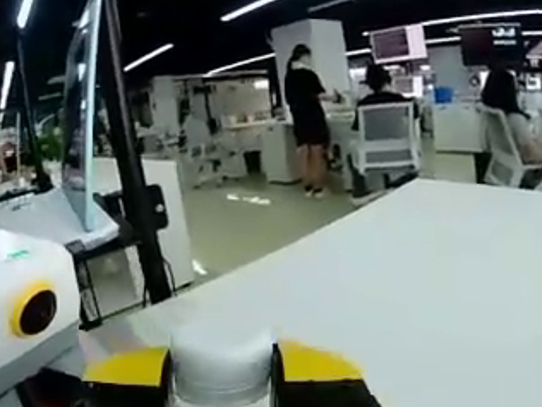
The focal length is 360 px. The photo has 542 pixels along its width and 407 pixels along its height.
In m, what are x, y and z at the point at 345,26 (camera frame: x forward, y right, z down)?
(5.440, 1.323, -2.904)

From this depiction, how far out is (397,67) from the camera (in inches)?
125.94

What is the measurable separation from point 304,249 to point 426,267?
0.21m

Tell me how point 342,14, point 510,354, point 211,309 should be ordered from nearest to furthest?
point 510,354 → point 211,309 → point 342,14

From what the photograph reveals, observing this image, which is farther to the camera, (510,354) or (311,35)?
(311,35)

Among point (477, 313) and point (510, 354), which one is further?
point (477, 313)

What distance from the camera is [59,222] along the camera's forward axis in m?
0.35

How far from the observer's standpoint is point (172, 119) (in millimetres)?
5096

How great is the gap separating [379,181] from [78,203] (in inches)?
118.69

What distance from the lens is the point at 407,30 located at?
2.97 m

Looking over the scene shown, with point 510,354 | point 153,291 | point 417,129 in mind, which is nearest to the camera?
point 510,354

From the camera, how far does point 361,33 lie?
5.35 m

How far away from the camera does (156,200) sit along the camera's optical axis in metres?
0.49

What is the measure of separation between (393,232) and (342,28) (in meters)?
5.69

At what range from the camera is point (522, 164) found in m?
1.71

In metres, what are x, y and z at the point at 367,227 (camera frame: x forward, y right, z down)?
(0.662, 0.183, 0.045)

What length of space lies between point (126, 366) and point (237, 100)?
18.026 ft

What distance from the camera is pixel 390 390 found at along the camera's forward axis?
0.28m

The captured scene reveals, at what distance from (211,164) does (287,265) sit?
447.1 cm

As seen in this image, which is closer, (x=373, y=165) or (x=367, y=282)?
(x=367, y=282)

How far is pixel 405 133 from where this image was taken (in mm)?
2721

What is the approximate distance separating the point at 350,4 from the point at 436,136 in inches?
100.17

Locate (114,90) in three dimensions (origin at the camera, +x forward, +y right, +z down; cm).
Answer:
(42.5, -20.3, -14.9)
